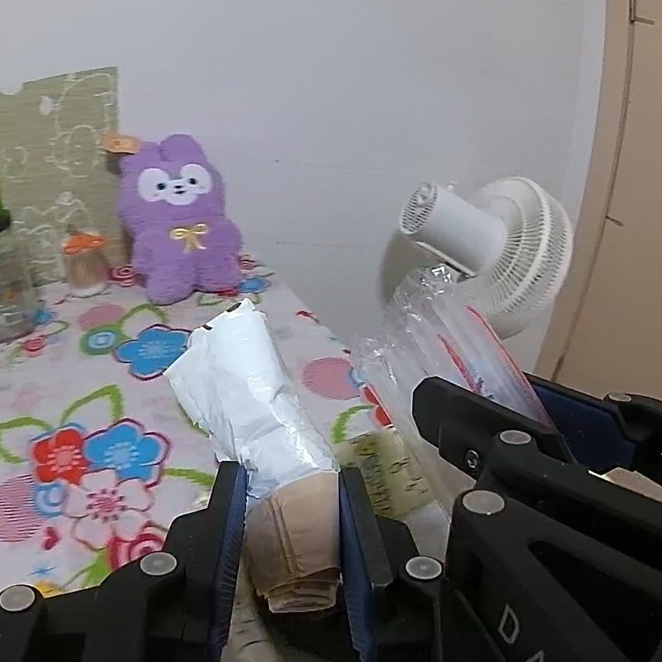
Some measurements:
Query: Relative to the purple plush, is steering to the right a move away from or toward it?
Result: Away from.
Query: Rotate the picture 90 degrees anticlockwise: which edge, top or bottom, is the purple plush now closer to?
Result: Bottom.
